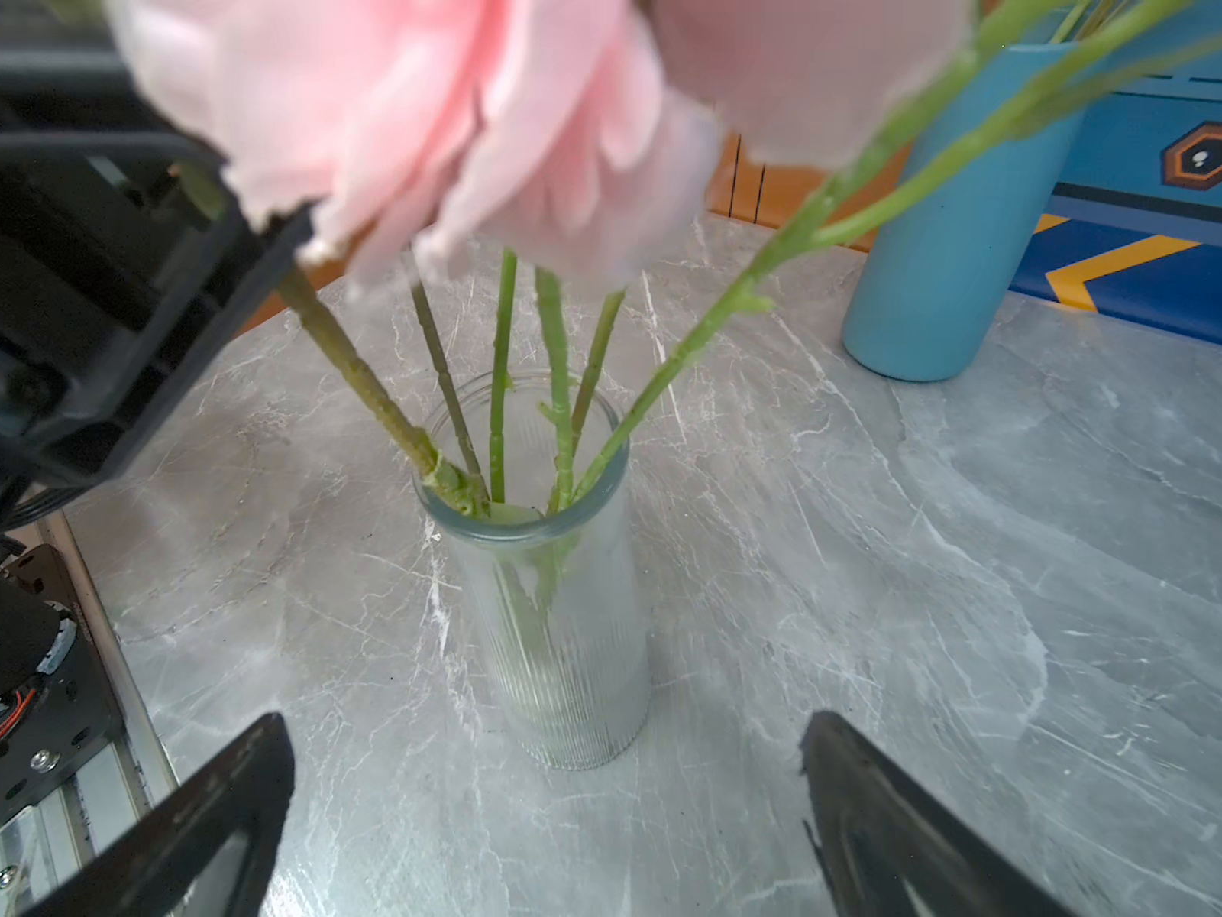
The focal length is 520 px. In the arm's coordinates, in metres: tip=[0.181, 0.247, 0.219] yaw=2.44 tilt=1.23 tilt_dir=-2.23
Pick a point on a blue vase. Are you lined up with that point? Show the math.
Blue vase: pixel (944, 259)
Where the gripper would land if it went straight down: (603, 879)
Offset right in the picture ≈ 0.266 m
Offset up in the picture ≈ 0.297 m
Picture right, in the arm's axes = (cos(yaw), sin(yaw)) = (cos(2.44), sin(2.44)) = (-0.764, 0.645)
Picture up, in the arm's axes = (-sin(yaw), cos(yaw)) = (-0.645, -0.764)
Move = offset right × picture right + offset up × picture up = 0.266 × (-0.764, 0.645) + 0.297 × (-0.645, -0.764) = (-0.395, -0.055) m
Goal = tip + move = (0.181, 0.247) + (-0.395, -0.055) = (-0.214, 0.192) m
Length of the move = √((-0.395)² + (-0.055)²) = 0.399 m
Lined up (within 0.02 m)? 0.399 ≥ 0.02, so no
